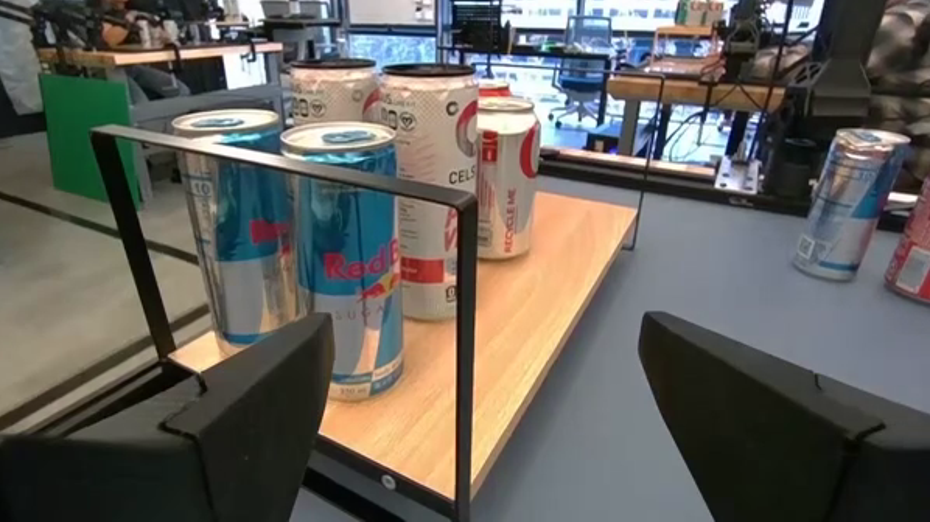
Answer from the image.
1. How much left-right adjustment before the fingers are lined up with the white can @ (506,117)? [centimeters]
The TCP must translate sideways to align with the white can @ (506,117), by 3.7 centimeters right.
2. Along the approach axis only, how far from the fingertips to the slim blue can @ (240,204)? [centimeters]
Projected onto the approach axis, the distance from the fingertips to the slim blue can @ (240,204) comes to 14.6 centimeters.
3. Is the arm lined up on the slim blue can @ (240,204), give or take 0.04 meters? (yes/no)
No
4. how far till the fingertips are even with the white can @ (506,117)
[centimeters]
Ignoring sideways offset, the white can @ (506,117) is ahead of the fingertips along the approach axis by 28.5 centimeters.
